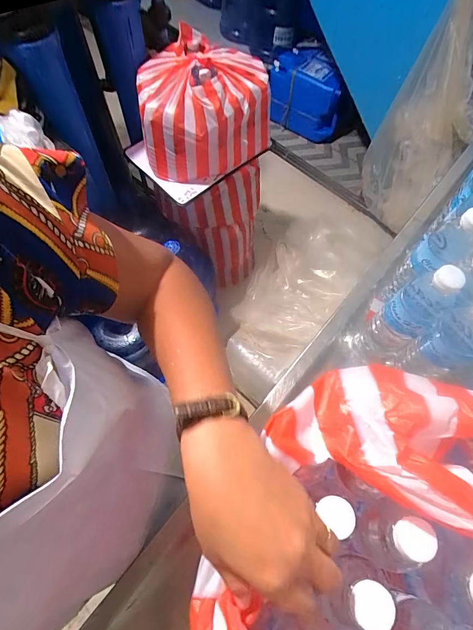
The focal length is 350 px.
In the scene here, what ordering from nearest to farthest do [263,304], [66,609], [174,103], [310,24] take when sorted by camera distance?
[66,609] < [174,103] < [263,304] < [310,24]

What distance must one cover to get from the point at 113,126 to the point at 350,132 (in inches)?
54.70

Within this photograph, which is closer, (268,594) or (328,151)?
(268,594)

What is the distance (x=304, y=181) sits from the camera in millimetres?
2107

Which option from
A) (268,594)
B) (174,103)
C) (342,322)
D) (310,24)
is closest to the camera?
(268,594)

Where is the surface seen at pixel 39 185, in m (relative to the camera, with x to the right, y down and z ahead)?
(-0.134, -0.088, 0.245)

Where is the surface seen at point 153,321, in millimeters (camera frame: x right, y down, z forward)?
(-76, 6, 326)

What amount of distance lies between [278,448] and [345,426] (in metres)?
0.062

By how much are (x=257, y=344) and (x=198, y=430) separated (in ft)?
3.008

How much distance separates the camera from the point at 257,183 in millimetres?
1241

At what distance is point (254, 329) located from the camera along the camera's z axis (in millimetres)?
1148

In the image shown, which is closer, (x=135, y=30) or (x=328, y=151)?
(x=135, y=30)

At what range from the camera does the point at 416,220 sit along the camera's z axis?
2.255ft

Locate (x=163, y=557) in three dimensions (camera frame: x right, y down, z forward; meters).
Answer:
(-0.090, 0.304, 0.434)

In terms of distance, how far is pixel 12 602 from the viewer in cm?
22.6

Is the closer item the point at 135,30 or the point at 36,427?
the point at 36,427

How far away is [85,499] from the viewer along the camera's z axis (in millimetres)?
272

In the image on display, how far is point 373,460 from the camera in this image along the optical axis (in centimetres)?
26.8

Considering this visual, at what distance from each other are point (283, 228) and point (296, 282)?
1.226 feet

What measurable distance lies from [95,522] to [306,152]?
2.296 m

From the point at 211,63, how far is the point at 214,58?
0.207 feet

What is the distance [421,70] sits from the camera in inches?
49.16

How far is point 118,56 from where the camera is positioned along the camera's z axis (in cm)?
100.0
